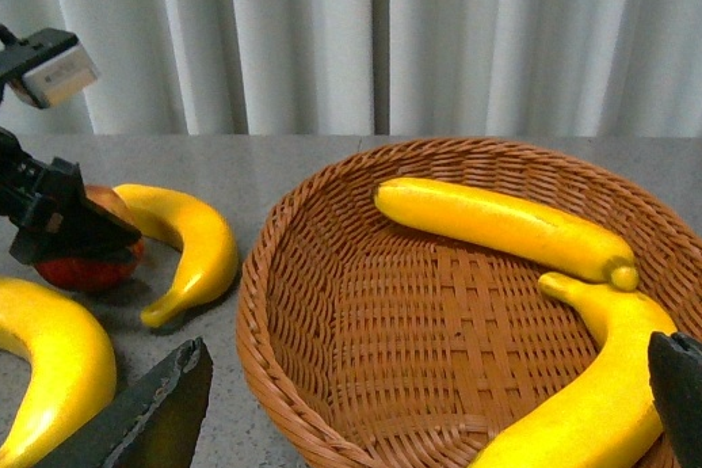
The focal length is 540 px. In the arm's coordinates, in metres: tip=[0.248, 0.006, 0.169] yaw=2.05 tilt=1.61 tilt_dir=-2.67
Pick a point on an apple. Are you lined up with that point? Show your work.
Apple: pixel (72, 273)
Going straight down, the gripper lands: below the image
Gap right in the image ≈ -0.202 m
Gap up in the image ≈ 0.214 m
Image right, in the arm's axes = (cos(yaw), sin(yaw)) = (cos(2.05), sin(2.05)) = (-0.461, 0.887)
Image up, in the arm's axes = (-sin(yaw), cos(yaw)) = (-0.887, -0.461)
Move = gap right * image right + gap up * image up = -0.202 * (-0.461, 0.887) + 0.214 * (-0.887, -0.461) = (-0.097, -0.278) m
Target = tip + move = (0.248, 0.006) + (-0.097, -0.278) = (0.151, -0.272) m
Distance to move = sqrt((-0.097)^2 + (-0.278)^2) = 0.294 m
Lined up (within 0.02 m)? 0.294 >= 0.02, so no
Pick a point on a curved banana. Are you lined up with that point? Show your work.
Curved banana: pixel (11, 314)
Going straight down, the gripper lands: below the image
Gap right in the image ≈ -0.217 m
Gap up in the image ≈ 0.172 m
Image right, in the arm's axes = (cos(yaw), sin(yaw)) = (cos(2.05), sin(2.05)) = (-0.461, 0.887)
Image up, in the arm's axes = (-sin(yaw), cos(yaw)) = (-0.887, -0.461)
Move = gap right * image right + gap up * image up = -0.217 * (-0.461, 0.887) + 0.172 * (-0.887, -0.461) = (-0.053, -0.272) m
Target = tip + move = (0.248, 0.006) + (-0.053, -0.272) = (0.195, -0.266) m
Distance to move = sqrt((-0.053)^2 + (-0.272)^2) = 0.277 m
Lined up (within 0.02 m)? 0.277 >= 0.02, so no
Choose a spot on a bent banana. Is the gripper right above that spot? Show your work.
Bent banana: pixel (538, 232)
Going straight down, the gripper lands: below the image
Gap right in the image ≈ 0.102 m
Gap up in the image ≈ 0.239 m
Image right, in the arm's axes = (cos(yaw), sin(yaw)) = (cos(2.05), sin(2.05)) = (-0.461, 0.887)
Image up, in the arm's axes = (-sin(yaw), cos(yaw)) = (-0.887, -0.461)
Move = gap right * image right + gap up * image up = 0.102 * (-0.461, 0.887) + 0.239 * (-0.887, -0.461) = (-0.259, -0.020) m
Target = tip + move = (0.248, 0.006) + (-0.259, -0.020) = (-0.011, -0.014) m
Distance to move = sqrt((-0.259)^2 + (-0.020)^2) = 0.260 m
Lined up (within 0.02 m)? 0.260 >= 0.02, so no
